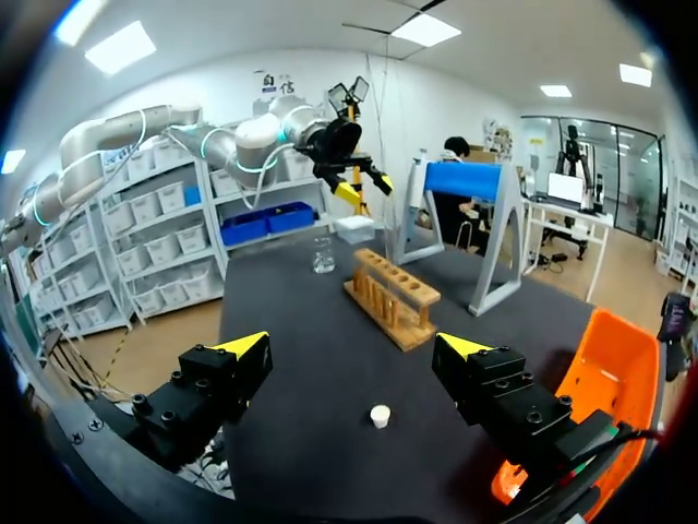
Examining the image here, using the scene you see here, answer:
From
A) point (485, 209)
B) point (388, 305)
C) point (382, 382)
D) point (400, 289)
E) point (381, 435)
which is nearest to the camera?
point (381, 435)

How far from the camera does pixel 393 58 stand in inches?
91.94

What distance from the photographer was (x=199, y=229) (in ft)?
5.550

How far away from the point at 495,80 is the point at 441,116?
1.588 meters

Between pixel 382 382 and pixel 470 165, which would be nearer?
pixel 382 382

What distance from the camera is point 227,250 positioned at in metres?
1.922

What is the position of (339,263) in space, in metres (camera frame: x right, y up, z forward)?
(-0.040, -0.026, 0.669)

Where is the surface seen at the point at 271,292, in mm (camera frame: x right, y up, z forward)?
(-209, -95, 553)

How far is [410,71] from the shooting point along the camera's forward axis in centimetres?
250.7

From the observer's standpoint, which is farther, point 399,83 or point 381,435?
point 399,83

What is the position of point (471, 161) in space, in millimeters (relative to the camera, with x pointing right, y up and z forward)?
(1845, 1461, 3049)

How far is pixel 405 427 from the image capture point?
0.210 metres

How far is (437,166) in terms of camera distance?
47.3cm

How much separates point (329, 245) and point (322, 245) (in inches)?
1.05

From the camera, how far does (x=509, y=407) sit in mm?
43

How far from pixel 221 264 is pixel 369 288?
1864 millimetres

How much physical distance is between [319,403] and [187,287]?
2.046 m

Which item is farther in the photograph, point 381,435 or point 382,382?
point 382,382

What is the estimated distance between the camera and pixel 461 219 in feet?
5.140

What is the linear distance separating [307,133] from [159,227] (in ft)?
7.871

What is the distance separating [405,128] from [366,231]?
8.645 ft

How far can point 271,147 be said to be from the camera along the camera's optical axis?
1.558 ft

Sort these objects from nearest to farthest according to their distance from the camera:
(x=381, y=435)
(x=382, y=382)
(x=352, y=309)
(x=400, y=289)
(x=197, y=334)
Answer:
(x=381, y=435) < (x=382, y=382) < (x=400, y=289) < (x=352, y=309) < (x=197, y=334)
